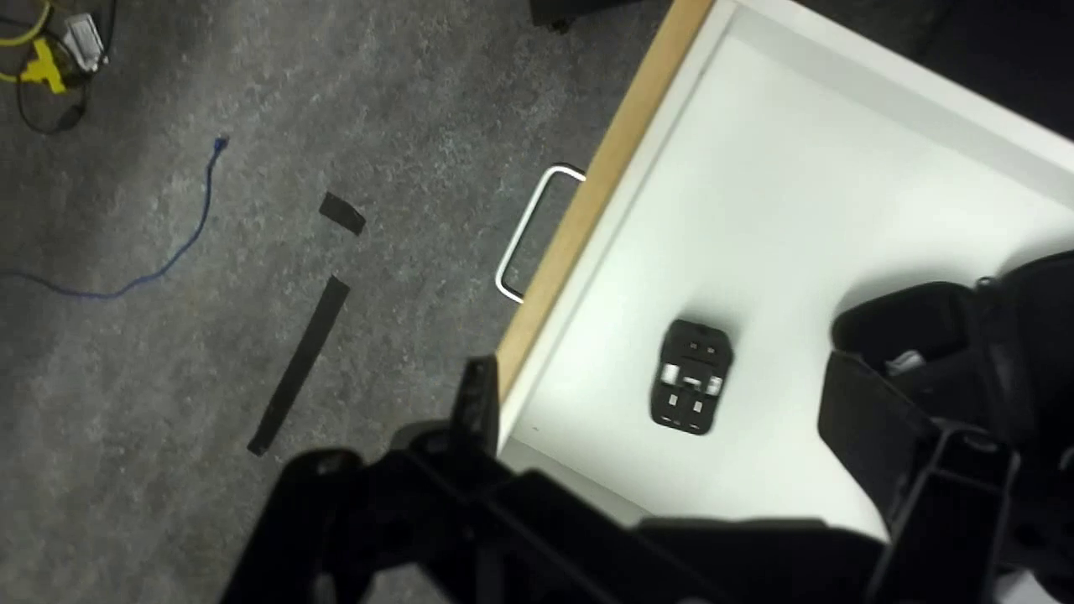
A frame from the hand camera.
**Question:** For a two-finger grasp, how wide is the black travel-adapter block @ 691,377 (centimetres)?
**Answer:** 5.0 cm.

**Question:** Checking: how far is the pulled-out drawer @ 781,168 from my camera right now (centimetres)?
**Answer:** 45.2 cm.

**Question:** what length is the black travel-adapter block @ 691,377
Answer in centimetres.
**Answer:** 8.3 cm.

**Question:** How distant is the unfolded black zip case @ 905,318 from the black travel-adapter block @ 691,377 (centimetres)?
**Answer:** 15.9 cm.

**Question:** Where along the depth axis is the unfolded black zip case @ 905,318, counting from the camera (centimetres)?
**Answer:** 44.7 cm.

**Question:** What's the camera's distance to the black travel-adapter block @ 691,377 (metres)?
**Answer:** 0.464 m.

